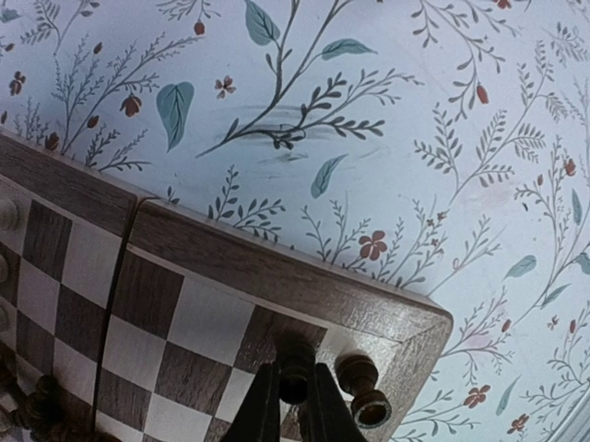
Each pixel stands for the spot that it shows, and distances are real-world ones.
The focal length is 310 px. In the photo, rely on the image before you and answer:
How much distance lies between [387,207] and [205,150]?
0.089 m

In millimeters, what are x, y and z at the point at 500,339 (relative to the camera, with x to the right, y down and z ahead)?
(121, 72, 146)

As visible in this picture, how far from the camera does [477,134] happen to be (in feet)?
0.461

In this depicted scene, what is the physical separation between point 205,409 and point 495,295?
0.159 meters

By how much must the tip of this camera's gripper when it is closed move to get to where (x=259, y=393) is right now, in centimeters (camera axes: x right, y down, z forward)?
(-0.9, -0.6, -2.1)

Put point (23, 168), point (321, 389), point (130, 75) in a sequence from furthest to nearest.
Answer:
point (130, 75) → point (23, 168) → point (321, 389)

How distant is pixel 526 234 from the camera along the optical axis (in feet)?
0.471

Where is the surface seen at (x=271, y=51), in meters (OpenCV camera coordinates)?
(-0.010, -0.080, 0.137)

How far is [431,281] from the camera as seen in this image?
0.144 m

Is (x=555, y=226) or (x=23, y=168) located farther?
(x=555, y=226)

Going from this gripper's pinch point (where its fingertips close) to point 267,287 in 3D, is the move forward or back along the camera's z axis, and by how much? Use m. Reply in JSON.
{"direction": "forward", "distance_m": 0.024}

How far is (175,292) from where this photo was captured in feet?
0.383

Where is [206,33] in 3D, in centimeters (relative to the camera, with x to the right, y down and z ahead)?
(-4.4, -9.2, 13.6)

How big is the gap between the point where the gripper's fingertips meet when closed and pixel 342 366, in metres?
0.033

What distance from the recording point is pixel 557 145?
141mm

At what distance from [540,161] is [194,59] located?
19.8 cm

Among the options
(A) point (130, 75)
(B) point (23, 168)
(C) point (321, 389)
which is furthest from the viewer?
(A) point (130, 75)

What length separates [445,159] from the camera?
141 mm

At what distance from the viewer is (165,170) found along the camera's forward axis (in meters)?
0.140

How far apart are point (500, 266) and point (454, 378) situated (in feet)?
0.224

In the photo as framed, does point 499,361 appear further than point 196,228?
Yes

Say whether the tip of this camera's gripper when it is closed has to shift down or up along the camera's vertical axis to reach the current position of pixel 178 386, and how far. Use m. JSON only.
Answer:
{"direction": "down", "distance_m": 0.023}

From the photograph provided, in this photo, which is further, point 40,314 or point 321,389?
point 40,314

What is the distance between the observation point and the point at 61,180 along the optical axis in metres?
0.113

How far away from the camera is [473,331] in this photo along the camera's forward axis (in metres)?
0.146

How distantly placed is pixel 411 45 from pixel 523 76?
2.98 inches

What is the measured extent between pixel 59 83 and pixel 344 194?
0.172 meters
